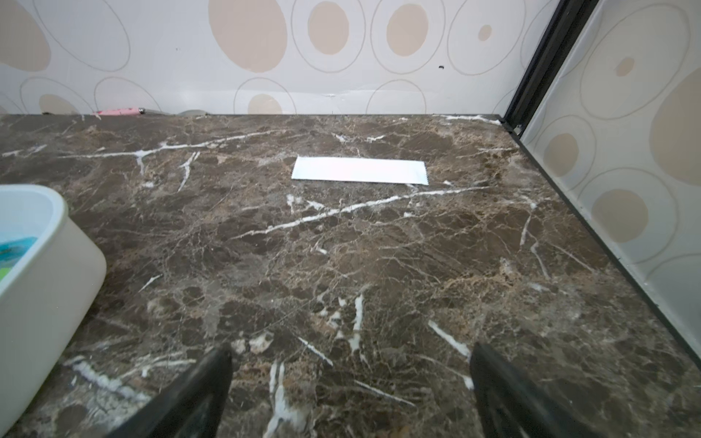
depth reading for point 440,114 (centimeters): 39
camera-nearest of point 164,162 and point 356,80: point 164,162
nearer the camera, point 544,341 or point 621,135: point 544,341
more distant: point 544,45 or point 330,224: point 544,45
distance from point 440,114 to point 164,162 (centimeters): 39
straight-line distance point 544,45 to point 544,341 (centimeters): 39
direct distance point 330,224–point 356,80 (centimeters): 26
